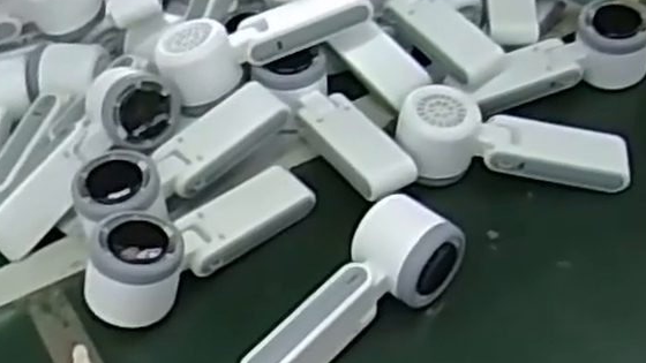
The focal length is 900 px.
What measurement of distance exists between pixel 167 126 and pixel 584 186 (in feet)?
1.012

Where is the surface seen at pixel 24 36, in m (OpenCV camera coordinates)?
(-0.251, -0.122, 0.752)

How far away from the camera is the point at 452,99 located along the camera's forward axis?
64.8cm

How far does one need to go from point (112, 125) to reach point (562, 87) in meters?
0.347

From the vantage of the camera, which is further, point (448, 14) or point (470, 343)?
point (448, 14)

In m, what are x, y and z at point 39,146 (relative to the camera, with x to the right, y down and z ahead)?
(-0.208, -0.026, 0.661)

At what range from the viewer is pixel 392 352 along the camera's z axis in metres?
0.566

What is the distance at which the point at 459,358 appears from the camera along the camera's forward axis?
1.823ft

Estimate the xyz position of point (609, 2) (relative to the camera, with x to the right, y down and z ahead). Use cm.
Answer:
(22.8, -14.2, 70.8)

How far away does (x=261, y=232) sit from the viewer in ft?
2.014

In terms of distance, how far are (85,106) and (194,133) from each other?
3.82 inches

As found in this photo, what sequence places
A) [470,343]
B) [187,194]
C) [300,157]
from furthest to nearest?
[300,157] > [187,194] > [470,343]

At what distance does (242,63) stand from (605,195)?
0.284m

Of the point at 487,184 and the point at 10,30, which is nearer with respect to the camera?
the point at 487,184

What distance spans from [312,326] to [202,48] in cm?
23.9

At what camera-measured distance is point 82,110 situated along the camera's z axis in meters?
0.684

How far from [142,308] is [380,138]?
8.00 inches

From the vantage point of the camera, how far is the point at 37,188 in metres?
0.636

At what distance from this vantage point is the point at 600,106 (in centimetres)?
70.5

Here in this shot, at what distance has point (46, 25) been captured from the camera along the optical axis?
0.725 metres

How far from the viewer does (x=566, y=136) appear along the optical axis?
0.649 m

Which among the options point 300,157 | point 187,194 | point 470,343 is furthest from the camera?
point 300,157
